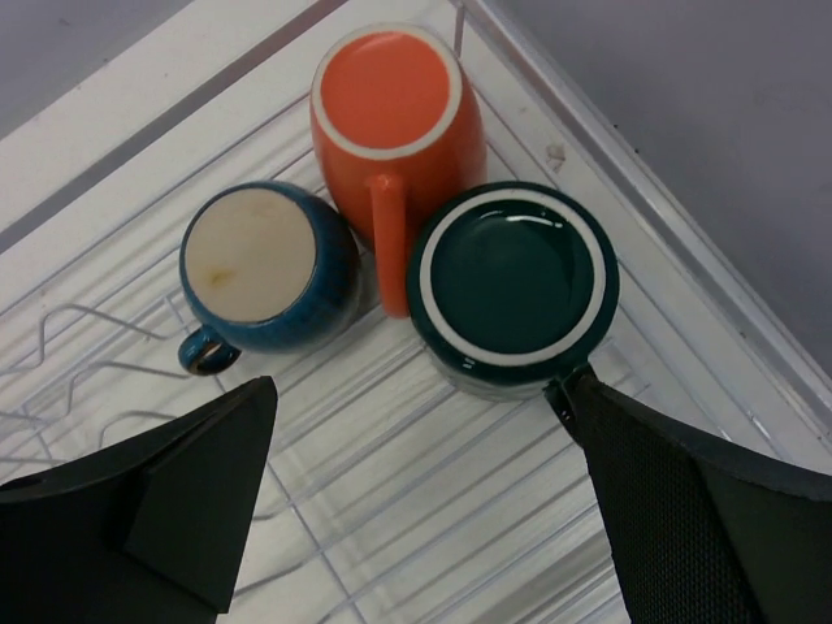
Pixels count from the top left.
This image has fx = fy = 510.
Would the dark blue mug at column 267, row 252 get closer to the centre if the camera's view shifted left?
yes
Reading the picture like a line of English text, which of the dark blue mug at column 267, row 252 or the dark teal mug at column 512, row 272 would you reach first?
the dark blue mug
